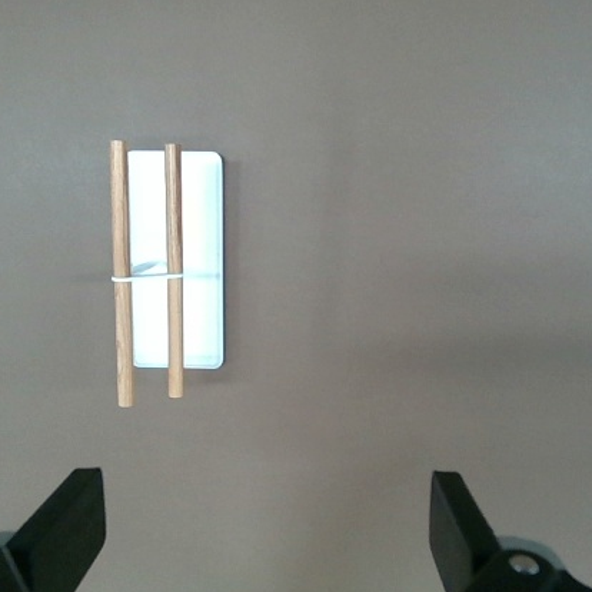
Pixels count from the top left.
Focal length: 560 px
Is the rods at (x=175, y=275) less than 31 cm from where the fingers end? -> no
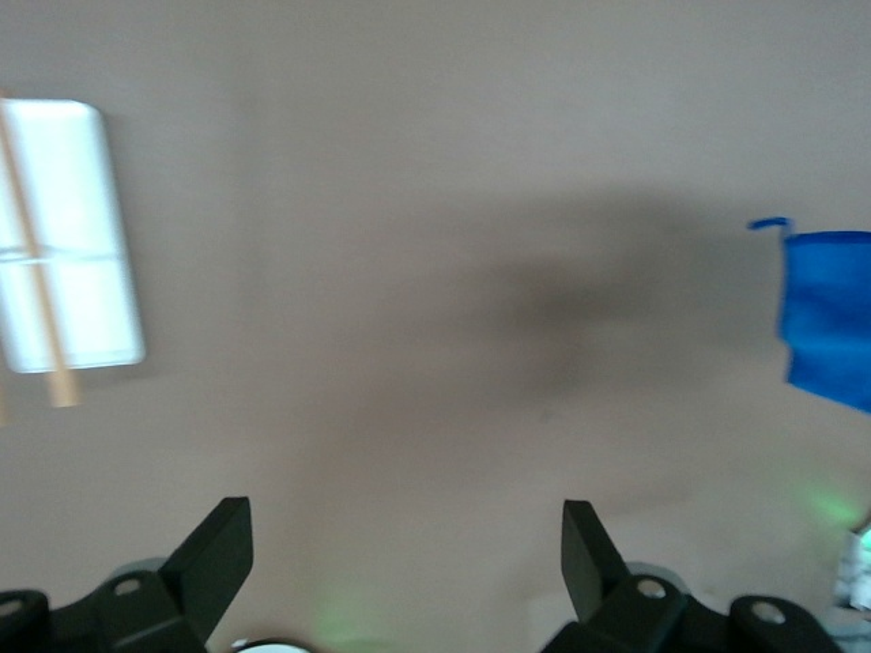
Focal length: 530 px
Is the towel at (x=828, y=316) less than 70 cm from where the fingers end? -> yes
